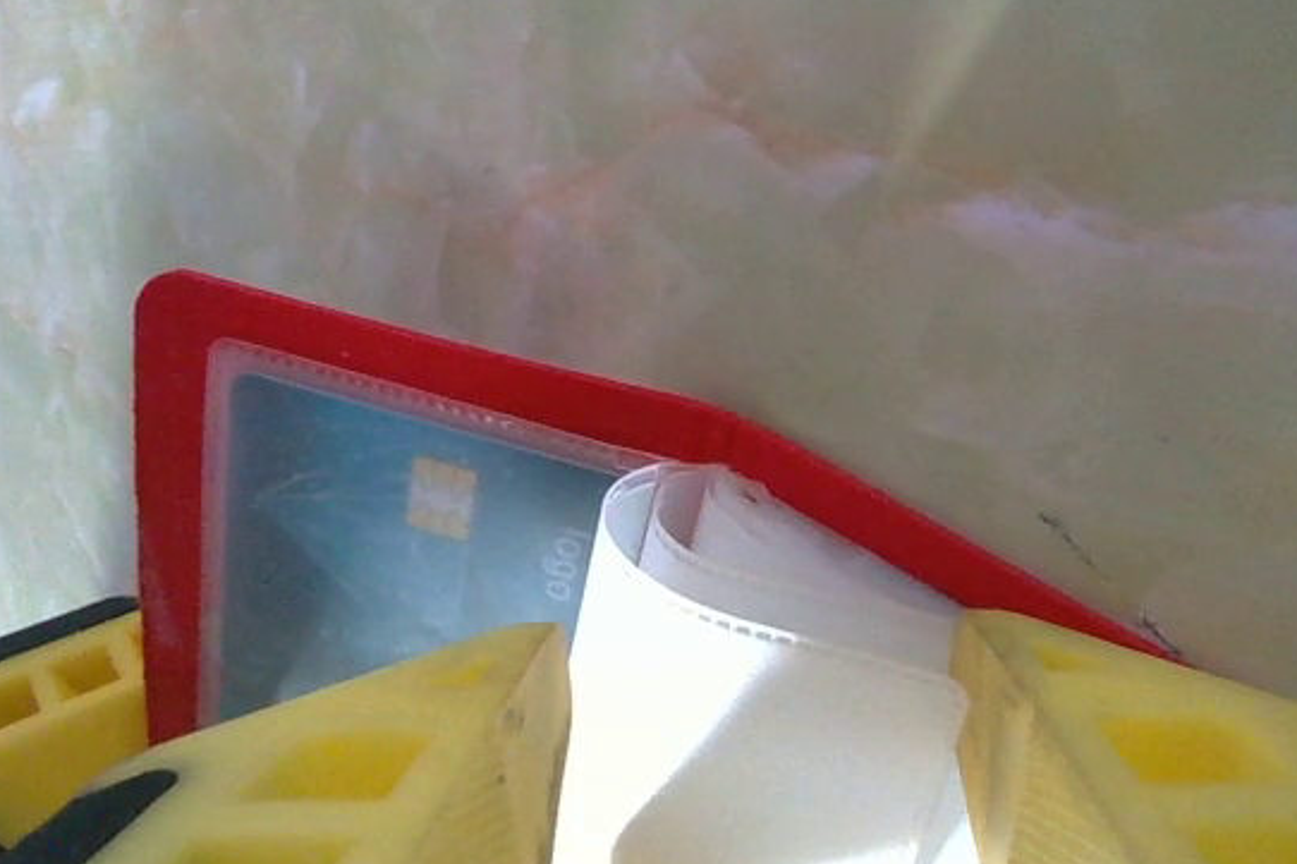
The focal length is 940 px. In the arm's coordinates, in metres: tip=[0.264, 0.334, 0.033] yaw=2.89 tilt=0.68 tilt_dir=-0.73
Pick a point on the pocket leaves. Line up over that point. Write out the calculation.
Pocket leaves: pixel (762, 683)
Going straight down, the gripper lands at: (761, 663)
Error right in the picture: about 0.003 m
Error up in the picture: about 0.001 m
Picture right, in the arm's axes = (cos(yaw), sin(yaw)) = (cos(2.89), sin(2.89)) = (-0.969, 0.249)
Picture up, in the arm's axes = (-sin(yaw), cos(yaw)) = (-0.249, -0.969)
Move = error right * picture right + error up * picture up = 0.003 * (-0.969, 0.249) + 0.001 * (-0.249, -0.969) = (-0.003, 0.000) m
Goal = tip + move = (0.264, 0.334) + (-0.003, 0.000) = (0.261, 0.334) m
Distance to move = sqrt((-0.003)^2 + 0.000^2) = 0.003 m
Already lined up (within 0.02 m)? 0.003 < 0.02, so yes
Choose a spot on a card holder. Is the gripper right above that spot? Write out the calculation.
Card holder: pixel (175, 443)
Going straight down, the gripper lands at: (761, 663)
Error right in the picture: about -0.086 m
Error up in the picture: about 0.014 m
Picture right, in the arm's axes = (cos(yaw), sin(yaw)) = (cos(2.89), sin(2.89)) = (-0.969, 0.249)
Picture up, in the arm's axes = (-sin(yaw), cos(yaw)) = (-0.249, -0.969)
Move = error right * picture right + error up * picture up = -0.086 * (-0.969, 0.249) + 0.014 * (-0.249, -0.969) = (0.080, -0.035) m
Goal = tip + move = (0.264, 0.334) + (0.080, -0.035) = (0.344, 0.299) m
Distance to move = sqrt(0.080^2 + (-0.035)^2) = 0.087 m
Lined up (within 0.02 m)? 0.087 >= 0.02, so no
